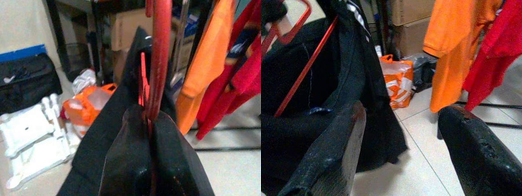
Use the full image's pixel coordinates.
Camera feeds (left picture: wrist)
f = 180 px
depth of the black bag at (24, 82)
Around 100.6 centimeters
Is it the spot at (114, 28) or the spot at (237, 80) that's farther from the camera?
The spot at (114, 28)
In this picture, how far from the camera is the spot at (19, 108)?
Around 103.7 centimeters
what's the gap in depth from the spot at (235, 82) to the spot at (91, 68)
Around 63.7 centimeters
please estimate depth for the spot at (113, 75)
Around 103.2 centimeters
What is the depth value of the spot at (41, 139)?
Around 90.9 centimeters
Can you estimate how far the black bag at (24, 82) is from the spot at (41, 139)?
Around 35.4 centimeters
